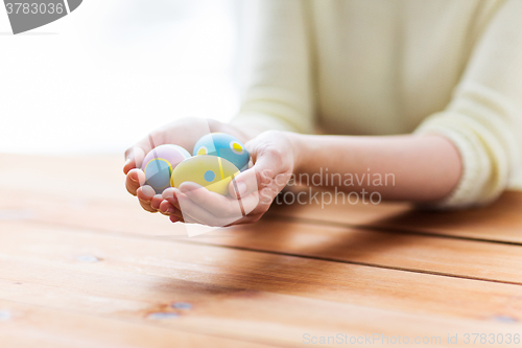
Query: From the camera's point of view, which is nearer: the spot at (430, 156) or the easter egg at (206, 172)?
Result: the easter egg at (206, 172)
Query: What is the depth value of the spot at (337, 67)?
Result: about 0.971 m
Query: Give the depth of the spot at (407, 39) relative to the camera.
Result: about 0.916 m
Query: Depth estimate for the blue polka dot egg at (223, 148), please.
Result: about 0.659 m
